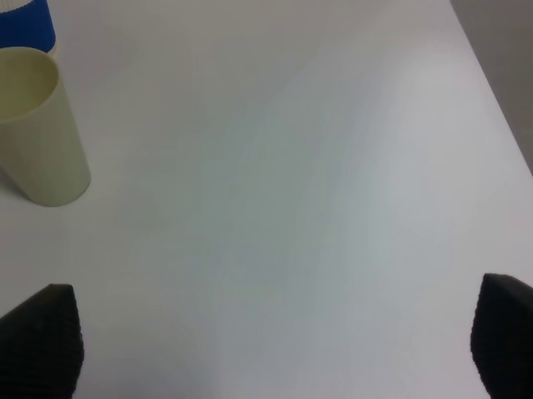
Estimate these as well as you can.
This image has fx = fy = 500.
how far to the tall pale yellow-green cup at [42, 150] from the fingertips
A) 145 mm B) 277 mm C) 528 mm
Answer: B)
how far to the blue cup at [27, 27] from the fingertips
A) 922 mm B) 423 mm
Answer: B)
